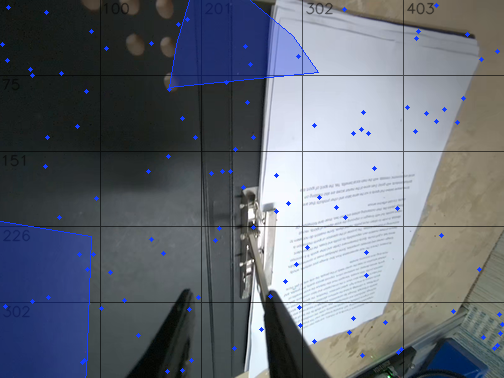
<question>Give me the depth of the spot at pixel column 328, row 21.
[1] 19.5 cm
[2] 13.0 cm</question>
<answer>[2]</answer>
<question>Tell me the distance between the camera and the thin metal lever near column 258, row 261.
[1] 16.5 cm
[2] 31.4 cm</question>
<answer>[1]</answer>
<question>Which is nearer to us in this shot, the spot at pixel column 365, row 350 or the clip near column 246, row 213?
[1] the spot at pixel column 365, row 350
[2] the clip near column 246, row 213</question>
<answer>[2]</answer>
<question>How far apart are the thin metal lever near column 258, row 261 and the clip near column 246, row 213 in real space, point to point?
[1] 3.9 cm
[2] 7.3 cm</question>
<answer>[1]</answer>
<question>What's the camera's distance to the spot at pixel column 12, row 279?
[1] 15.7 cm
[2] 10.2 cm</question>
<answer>[2]</answer>
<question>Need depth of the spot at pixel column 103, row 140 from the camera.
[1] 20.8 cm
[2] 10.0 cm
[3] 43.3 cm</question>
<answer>[2]</answer>
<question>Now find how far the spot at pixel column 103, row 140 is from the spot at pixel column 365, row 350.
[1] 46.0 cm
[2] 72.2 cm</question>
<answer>[1]</answer>
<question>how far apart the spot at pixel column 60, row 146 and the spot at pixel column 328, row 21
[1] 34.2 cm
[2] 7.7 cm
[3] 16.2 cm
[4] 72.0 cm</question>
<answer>[3]</answer>
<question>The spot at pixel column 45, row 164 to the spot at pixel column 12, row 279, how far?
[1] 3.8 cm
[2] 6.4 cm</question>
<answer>[2]</answer>
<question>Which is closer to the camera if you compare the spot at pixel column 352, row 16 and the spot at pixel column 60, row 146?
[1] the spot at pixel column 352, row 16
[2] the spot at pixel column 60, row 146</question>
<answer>[2]</answer>
